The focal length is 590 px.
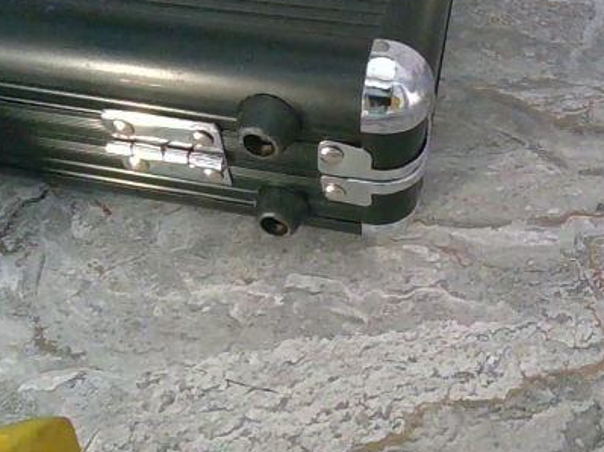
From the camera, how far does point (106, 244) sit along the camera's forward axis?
0.187 metres

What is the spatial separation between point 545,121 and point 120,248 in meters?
0.150

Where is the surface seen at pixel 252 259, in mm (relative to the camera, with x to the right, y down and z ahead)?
(-14, 10, 179)

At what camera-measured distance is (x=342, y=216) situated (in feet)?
0.549

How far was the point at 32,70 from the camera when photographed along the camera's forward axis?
0.146 m

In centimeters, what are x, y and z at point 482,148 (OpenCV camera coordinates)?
(6.2, -2.7, 19.8)

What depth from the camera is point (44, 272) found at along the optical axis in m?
0.182

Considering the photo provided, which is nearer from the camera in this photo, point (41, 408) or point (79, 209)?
point (41, 408)

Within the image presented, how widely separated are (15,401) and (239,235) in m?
0.073

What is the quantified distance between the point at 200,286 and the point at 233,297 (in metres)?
0.011

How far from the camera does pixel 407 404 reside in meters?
0.149

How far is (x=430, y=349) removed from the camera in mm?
157

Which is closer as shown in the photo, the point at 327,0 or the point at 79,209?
the point at 327,0

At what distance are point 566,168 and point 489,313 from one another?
0.064 meters

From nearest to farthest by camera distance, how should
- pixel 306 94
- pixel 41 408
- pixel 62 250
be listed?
pixel 306 94
pixel 41 408
pixel 62 250

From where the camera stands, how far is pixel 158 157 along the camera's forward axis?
0.527 feet

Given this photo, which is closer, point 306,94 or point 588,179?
point 306,94

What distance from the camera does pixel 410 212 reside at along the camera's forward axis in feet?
0.548

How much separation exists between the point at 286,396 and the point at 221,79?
80 mm

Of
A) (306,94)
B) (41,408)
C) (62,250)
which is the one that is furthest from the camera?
(62,250)

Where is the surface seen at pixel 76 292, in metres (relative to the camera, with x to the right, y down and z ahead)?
(-0.064, 0.019, 0.177)

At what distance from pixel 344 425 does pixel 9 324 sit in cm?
9.7

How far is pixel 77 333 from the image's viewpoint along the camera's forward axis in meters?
0.170
